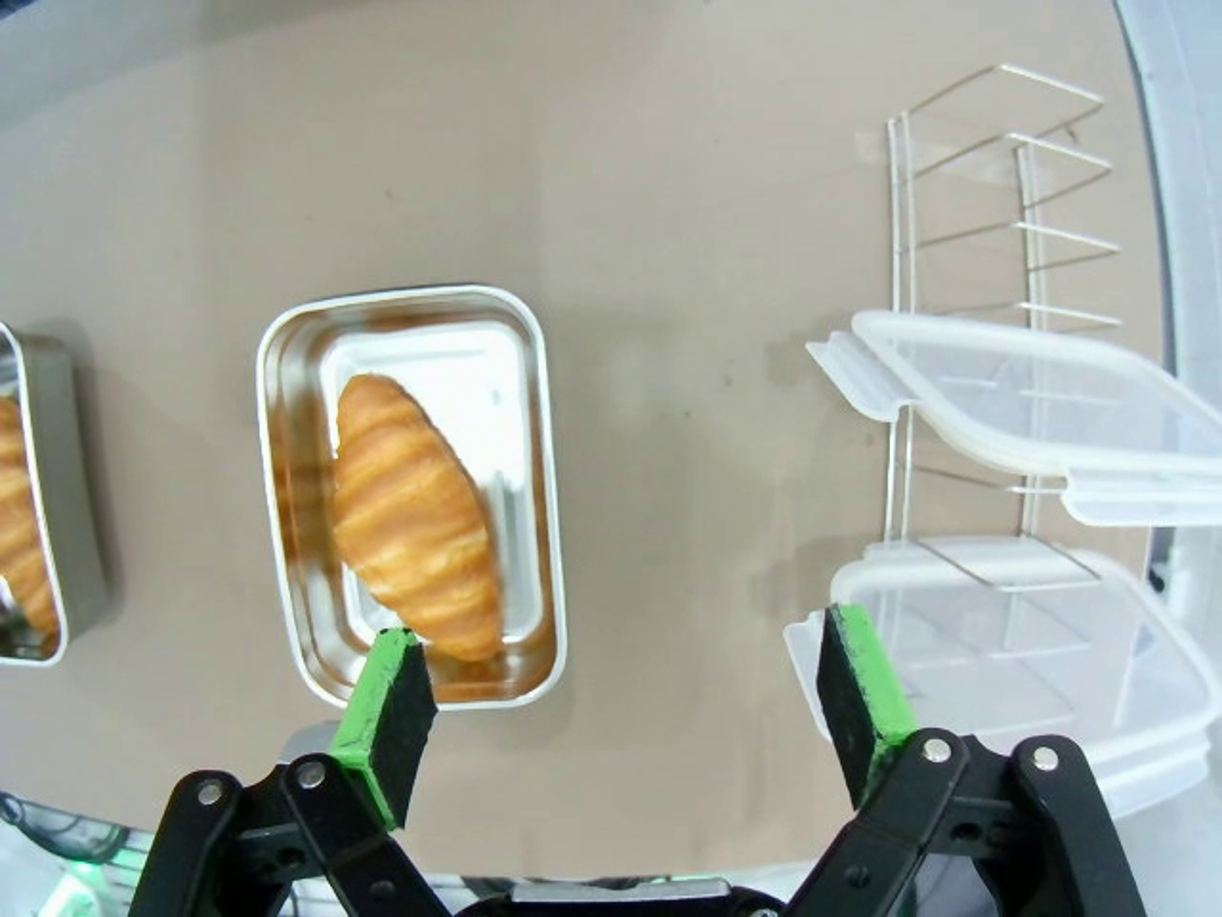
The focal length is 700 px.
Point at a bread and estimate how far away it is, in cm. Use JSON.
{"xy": [413, 535], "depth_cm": 29.6}
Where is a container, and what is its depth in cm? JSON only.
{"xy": [461, 344], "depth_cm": 32.7}
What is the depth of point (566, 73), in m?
0.31
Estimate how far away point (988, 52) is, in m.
0.32
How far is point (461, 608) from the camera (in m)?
0.31
